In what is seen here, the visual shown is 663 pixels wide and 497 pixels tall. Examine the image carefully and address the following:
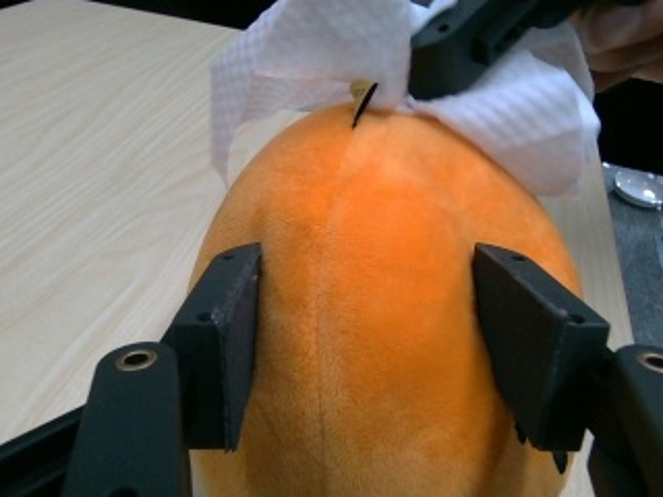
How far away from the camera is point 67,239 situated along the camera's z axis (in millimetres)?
229

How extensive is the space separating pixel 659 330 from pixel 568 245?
1137 mm

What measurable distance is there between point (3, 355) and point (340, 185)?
0.168m

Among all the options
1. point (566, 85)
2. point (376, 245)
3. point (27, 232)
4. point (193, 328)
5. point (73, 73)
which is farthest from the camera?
point (73, 73)

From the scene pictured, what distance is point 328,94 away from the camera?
0.435 feet

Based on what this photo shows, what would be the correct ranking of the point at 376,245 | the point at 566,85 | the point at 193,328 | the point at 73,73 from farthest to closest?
the point at 73,73
the point at 566,85
the point at 376,245
the point at 193,328

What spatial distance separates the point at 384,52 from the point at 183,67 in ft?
1.089

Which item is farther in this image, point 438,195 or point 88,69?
point 88,69

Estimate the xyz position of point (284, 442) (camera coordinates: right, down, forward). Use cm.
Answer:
(-0.8, 3.2, 7.4)

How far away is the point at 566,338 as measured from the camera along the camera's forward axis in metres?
0.066

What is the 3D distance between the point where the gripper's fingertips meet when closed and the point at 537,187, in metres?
0.053

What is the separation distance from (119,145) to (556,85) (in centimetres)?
26.8

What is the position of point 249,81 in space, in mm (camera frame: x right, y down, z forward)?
(-23, -46, 124)

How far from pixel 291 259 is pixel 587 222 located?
0.248 meters

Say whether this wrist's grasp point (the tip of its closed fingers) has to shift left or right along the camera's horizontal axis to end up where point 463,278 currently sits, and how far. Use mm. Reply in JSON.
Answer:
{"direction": "right", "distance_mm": 19}

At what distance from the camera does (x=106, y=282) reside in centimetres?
21.0

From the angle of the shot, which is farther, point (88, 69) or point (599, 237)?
point (88, 69)

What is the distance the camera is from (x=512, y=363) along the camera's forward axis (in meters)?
0.080

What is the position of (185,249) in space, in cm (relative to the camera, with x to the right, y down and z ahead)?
(-7.5, 0.1, 23.0)

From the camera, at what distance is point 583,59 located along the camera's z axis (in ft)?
0.459

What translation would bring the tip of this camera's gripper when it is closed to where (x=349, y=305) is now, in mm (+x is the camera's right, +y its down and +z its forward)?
(-5, 3, -31)

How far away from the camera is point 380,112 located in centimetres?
12.4

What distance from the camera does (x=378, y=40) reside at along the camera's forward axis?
0.372 feet

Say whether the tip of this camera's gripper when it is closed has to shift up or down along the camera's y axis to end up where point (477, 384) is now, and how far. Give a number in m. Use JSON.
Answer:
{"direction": "down", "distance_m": 0.018}

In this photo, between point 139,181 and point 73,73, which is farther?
point 73,73

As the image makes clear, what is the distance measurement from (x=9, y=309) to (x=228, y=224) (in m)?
0.153

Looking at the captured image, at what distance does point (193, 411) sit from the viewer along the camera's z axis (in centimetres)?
6.6
